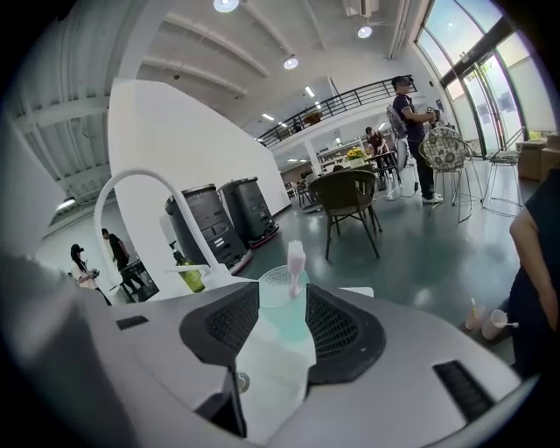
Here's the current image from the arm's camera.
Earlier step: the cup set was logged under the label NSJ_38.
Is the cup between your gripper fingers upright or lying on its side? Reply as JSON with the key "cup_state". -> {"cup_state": "upright"}
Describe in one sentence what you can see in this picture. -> A gripper with dark textured fingers is around a pale green translucent cup over a white sink with a curved white faucet, in a large bright hall with chairs, dark bins and several people.
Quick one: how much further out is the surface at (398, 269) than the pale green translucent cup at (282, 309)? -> 0.519 metres farther.
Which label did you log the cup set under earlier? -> The cup set was logged under the label NSJ_38.
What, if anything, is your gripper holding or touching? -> The gripper has a pale green translucent cup between its fingers.
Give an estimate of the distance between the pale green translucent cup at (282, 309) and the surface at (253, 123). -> About 8.322 metres.
